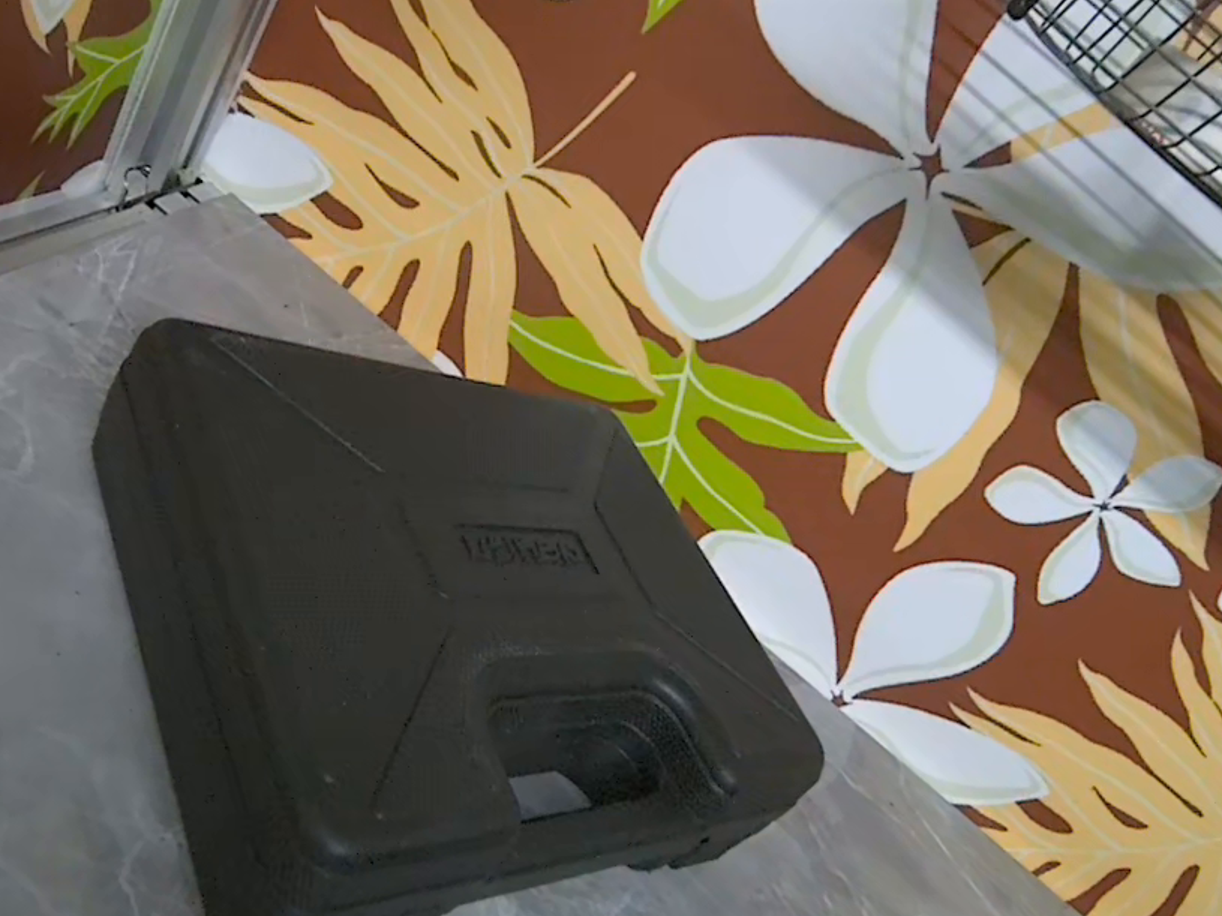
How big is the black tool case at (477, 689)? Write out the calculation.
True span ≈ 17.9 cm
Opposite edges: (398, 367), (525, 885)
Span in pixels = sqrt((525 - 398)^2 + (885 - 367)^2) = 533 px
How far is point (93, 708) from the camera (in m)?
0.294
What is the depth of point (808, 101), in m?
0.460
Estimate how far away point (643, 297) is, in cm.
52.0
